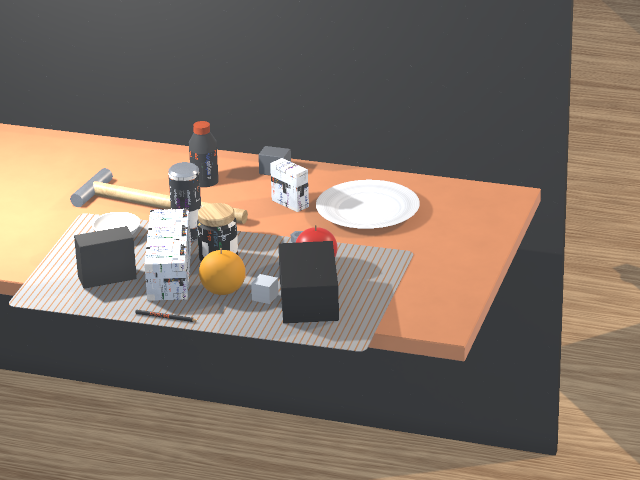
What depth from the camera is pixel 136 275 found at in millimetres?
3518

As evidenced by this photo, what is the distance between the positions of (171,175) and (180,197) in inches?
1.64

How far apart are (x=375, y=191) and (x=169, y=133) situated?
1.936 ft

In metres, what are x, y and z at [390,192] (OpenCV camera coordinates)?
(0.127, -0.086, 3.754)

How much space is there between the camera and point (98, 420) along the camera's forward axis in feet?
14.49

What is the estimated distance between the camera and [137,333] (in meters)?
4.44

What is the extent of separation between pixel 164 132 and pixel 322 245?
31.84 inches

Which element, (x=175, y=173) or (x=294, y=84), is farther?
(x=294, y=84)

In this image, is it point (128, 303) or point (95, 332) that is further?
point (95, 332)

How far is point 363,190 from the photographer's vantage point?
376.6 centimetres

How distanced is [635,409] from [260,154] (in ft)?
3.58

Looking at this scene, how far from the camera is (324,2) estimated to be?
393.1 cm

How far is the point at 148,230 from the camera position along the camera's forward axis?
352.4 centimetres

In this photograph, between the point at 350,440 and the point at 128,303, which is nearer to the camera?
the point at 128,303

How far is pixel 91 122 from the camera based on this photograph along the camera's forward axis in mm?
4222

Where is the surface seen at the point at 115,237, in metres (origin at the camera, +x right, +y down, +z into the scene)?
(-0.342, -0.004, 3.483)

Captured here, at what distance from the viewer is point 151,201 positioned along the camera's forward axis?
3735 mm
